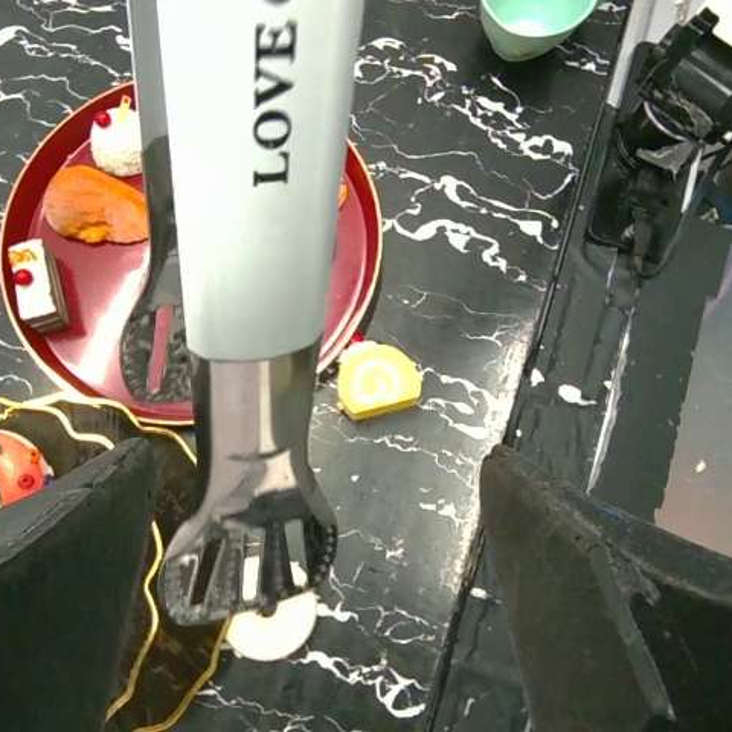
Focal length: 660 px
With pixel columns counted from the left edge, is the centre column minus the orange pastry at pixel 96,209's column negative or positive? Answer: Positive.
Which way does the orange pastry travel if it's shoved inward, toward the photo's middle, left or right? Answer: Right.
If we cropped this photo down to only its left half, would the part of the red tray at pixel 101,270 still be in it? Answer: Yes.
